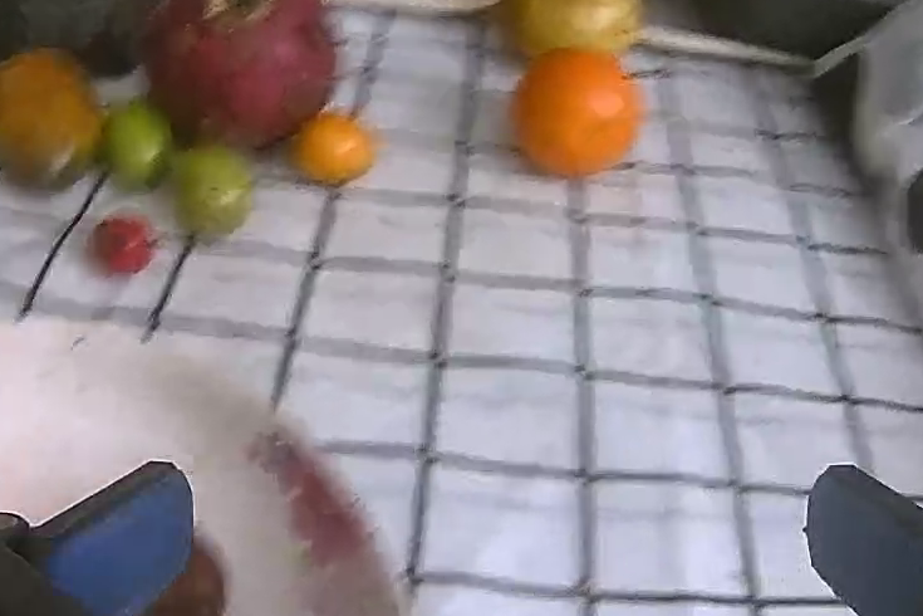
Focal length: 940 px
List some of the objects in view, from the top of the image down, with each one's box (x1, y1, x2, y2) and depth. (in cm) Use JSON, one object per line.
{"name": "small orange fruit", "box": [512, 49, 643, 176], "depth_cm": 35.5}
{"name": "green lime", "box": [103, 99, 173, 189], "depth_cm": 33.3}
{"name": "small orange fruit", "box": [291, 111, 378, 186], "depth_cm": 34.7}
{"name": "green lime", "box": [172, 145, 252, 239], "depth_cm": 31.6}
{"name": "red cherry tomato", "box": [90, 215, 157, 277], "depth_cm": 30.0}

